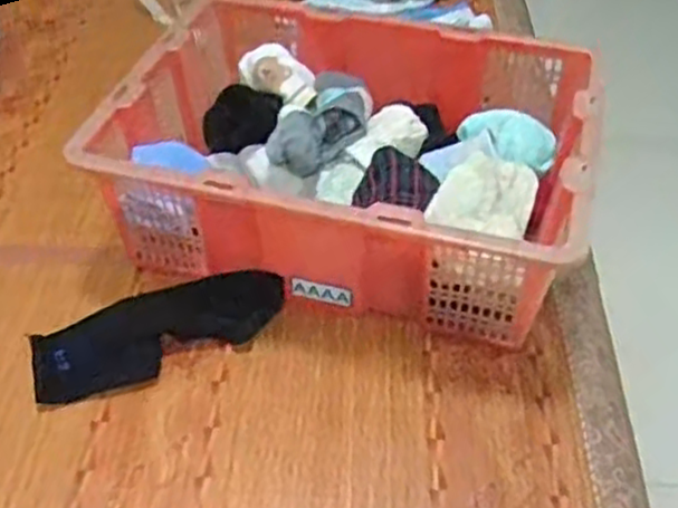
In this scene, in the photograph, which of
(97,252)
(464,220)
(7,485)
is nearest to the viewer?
(7,485)

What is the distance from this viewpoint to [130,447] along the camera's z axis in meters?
0.700

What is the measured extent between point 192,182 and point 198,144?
0.231 metres

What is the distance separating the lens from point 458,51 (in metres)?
0.913

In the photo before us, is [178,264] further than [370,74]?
No

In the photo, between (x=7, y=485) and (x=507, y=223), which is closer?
(x=7, y=485)

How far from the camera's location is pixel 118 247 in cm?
85.7

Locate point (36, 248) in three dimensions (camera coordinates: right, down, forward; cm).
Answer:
(-32.2, -0.6, 87.0)

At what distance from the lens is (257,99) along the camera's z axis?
87.9 cm

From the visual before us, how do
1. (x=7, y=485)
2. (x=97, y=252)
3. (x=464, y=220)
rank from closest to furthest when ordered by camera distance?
1. (x=7, y=485)
2. (x=464, y=220)
3. (x=97, y=252)

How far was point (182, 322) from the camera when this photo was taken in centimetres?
79.0

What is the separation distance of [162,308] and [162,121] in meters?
0.202

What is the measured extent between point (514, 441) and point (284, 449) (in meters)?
0.199

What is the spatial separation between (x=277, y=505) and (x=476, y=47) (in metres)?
0.540

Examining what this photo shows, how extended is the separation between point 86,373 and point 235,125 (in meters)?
0.313

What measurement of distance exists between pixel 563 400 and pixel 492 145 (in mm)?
262

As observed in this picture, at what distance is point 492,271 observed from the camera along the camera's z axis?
0.702m

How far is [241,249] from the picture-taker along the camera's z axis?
2.534 ft

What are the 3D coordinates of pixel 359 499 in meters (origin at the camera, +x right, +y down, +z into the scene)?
(0.017, 0.203, 0.673)

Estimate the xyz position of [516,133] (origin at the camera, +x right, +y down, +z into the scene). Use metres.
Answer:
(0.182, -0.123, 0.841)

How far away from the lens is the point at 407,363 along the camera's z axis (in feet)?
2.522

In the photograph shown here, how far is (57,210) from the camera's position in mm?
904
